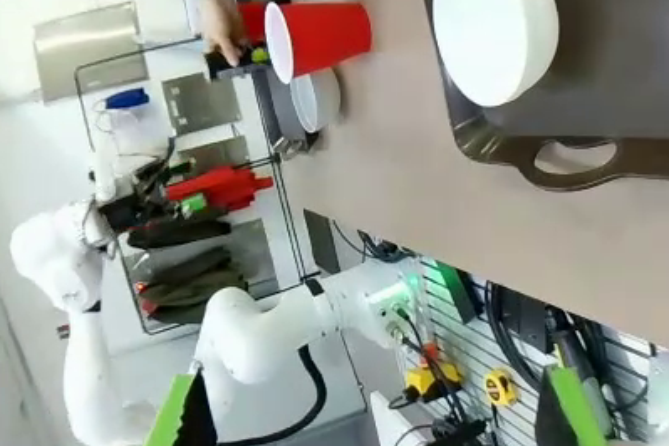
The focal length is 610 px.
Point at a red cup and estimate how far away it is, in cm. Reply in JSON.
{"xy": [311, 36], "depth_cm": 66.3}
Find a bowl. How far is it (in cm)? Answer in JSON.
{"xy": [493, 2], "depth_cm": 37.2}
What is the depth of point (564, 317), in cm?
71.1
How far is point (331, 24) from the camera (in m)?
0.677
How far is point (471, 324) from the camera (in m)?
1.003
